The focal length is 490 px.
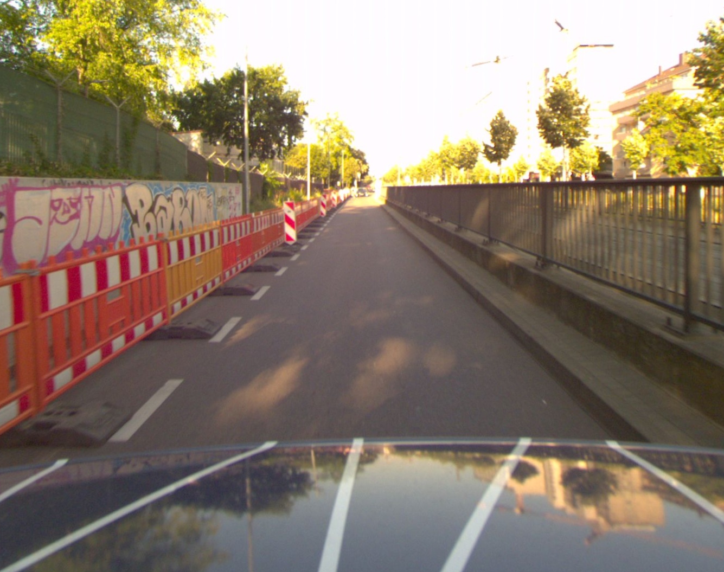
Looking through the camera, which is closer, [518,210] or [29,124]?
[518,210]

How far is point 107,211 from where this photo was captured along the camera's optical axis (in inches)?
360

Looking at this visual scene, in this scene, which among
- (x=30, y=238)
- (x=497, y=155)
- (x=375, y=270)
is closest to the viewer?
(x=30, y=238)

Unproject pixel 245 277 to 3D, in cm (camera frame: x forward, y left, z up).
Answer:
(949, 222, 21)

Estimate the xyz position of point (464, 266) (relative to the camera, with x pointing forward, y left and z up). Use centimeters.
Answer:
(902, -184, 39)

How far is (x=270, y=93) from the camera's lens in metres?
51.8

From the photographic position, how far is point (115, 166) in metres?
12.5

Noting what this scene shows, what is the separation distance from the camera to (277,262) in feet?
38.6

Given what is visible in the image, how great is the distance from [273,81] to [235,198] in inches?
1613

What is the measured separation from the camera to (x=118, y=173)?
12747 millimetres

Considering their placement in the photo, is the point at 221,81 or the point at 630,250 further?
the point at 221,81

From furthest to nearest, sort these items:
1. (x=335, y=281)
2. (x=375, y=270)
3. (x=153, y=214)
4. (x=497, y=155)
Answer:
(x=497, y=155) > (x=153, y=214) > (x=375, y=270) > (x=335, y=281)

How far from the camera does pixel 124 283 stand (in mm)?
4585

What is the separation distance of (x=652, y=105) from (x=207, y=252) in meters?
64.8

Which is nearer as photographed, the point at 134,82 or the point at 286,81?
the point at 134,82

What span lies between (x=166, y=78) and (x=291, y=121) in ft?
71.3

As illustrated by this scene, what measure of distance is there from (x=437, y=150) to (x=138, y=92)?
95.9 feet

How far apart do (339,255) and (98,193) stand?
18.4ft

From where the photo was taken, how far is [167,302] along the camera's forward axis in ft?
18.4

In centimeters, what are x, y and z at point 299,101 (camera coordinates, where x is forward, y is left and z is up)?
(5414, 726, 2131)

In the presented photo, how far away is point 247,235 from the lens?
9308 millimetres

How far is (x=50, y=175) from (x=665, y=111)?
64.2 meters

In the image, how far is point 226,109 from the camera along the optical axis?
5190 centimetres
